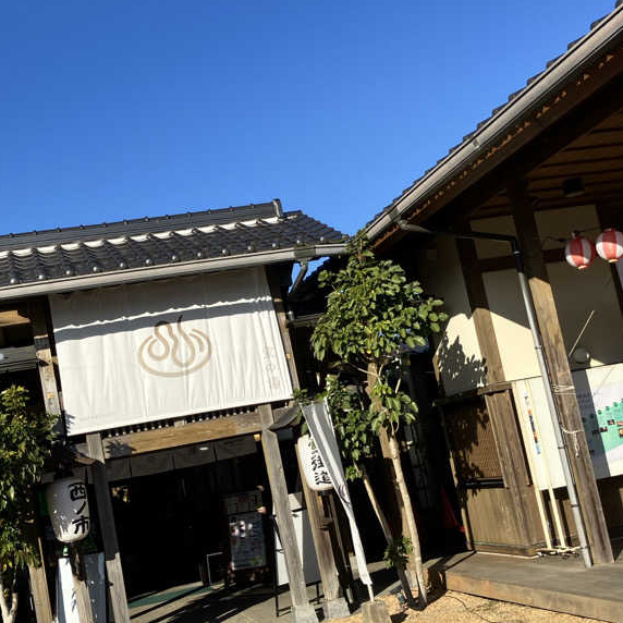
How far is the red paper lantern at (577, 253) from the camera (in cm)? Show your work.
Opposite edges: (579, 235), (579, 270)
Real size ≈ 34.9 cm
Size in the image = 270 - 235 = 35 px
Focal length ≈ 760 px
Depth = focal length × real size / size in the image = 760 × 34.9 / 35 = 757.8 cm
